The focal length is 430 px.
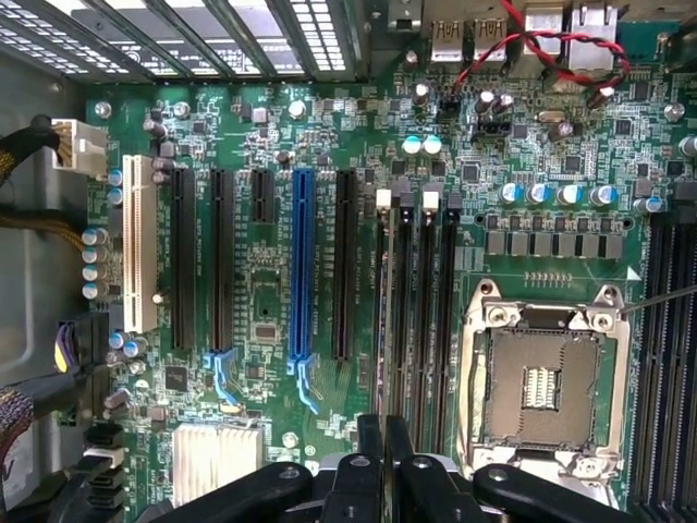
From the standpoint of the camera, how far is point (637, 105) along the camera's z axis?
7.57 inches

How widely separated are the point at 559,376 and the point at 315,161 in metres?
0.156

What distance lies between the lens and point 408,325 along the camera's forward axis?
8.19 inches

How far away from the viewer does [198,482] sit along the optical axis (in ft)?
0.712

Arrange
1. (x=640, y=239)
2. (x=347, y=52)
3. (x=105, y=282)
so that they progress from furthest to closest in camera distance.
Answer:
(x=105, y=282) > (x=640, y=239) > (x=347, y=52)

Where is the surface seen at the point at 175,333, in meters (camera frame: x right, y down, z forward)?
(-0.085, 0.033, 0.212)

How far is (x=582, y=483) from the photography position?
201mm

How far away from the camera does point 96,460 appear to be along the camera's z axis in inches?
8.61

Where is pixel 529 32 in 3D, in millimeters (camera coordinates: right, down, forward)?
(71, -92, 166)

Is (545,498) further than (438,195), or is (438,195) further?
(438,195)

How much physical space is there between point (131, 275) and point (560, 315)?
0.206 metres

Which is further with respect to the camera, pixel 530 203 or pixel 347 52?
pixel 530 203

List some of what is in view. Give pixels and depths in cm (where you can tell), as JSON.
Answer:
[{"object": "cables", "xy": [28, 218]}, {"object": "green motherboard", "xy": [327, 120], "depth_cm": 20.7}]

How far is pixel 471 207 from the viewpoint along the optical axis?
203 mm

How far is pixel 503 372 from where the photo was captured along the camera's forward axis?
0.206 meters

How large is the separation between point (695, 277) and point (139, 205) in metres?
0.259

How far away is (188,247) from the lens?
8.44 inches
